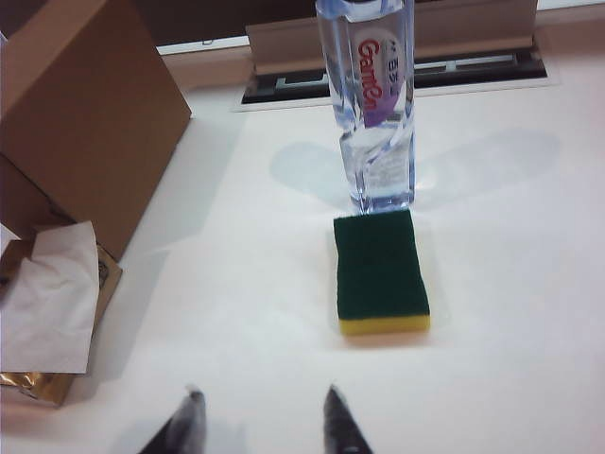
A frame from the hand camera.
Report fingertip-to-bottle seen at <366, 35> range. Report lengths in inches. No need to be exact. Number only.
9
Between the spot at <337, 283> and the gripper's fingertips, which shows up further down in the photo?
the gripper's fingertips
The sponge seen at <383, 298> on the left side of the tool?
no
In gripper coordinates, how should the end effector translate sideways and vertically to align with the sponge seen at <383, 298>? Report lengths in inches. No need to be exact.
2 right / 6 down
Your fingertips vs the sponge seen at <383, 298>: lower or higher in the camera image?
lower
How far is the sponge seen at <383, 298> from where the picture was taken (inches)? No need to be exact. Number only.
13
